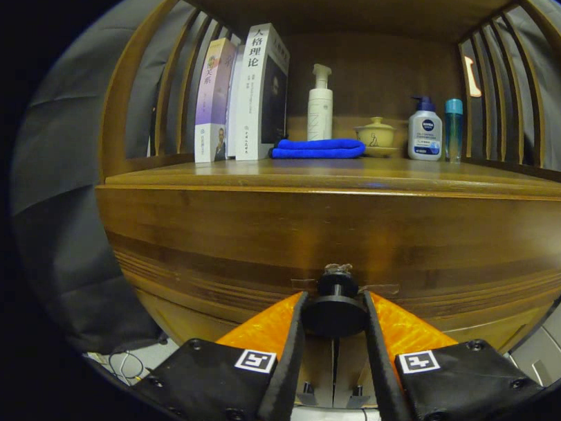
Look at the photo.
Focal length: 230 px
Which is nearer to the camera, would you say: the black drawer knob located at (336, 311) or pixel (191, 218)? the black drawer knob located at (336, 311)
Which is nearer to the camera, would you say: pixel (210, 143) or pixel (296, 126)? pixel (210, 143)
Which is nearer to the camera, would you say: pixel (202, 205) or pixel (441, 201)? pixel (441, 201)
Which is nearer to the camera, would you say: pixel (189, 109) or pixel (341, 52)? pixel (189, 109)
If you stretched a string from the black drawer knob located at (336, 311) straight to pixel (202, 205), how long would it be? 11.2 cm
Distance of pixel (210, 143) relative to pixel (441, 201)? 29.6 cm
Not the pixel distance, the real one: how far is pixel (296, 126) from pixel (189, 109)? 22.8 cm
